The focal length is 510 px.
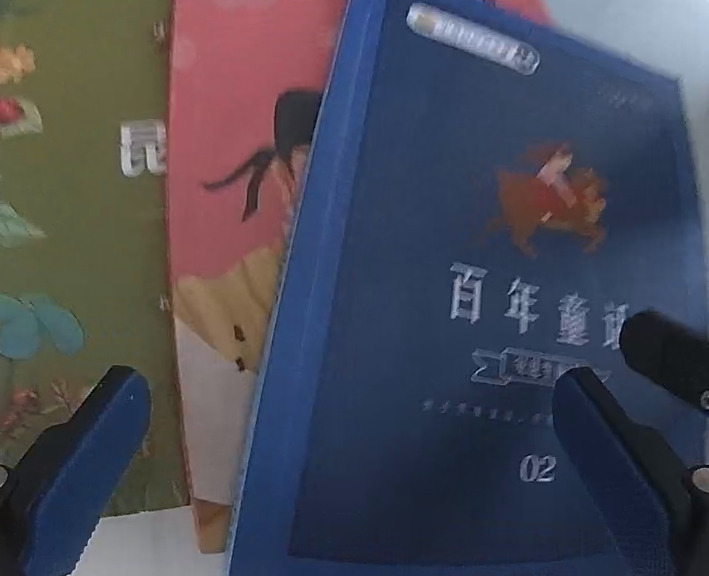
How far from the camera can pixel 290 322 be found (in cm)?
13.9

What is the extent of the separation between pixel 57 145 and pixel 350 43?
107 mm

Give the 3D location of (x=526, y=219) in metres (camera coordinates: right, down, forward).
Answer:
(0.058, -0.022, 0.164)

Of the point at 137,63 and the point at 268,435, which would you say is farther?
the point at 137,63

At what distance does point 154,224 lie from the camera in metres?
0.142

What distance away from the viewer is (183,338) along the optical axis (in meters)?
0.135

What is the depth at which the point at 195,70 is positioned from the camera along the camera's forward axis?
15.2 cm

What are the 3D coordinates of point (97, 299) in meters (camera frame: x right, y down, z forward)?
(-0.073, 0.005, 0.134)

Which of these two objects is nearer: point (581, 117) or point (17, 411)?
point (17, 411)

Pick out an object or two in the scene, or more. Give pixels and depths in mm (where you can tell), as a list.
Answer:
- green book [61, 172]: 139 mm
- blue book [479, 305]
- pink book [236, 105]: 153 mm

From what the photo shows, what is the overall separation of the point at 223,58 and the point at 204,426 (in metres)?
0.118

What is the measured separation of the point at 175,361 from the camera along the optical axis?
0.134 m

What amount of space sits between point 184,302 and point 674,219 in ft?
0.614

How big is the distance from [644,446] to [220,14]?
0.181 meters

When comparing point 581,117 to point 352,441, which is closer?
point 352,441

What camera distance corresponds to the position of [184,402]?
13.2cm

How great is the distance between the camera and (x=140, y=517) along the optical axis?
0.491 feet

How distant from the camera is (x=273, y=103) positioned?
0.157m
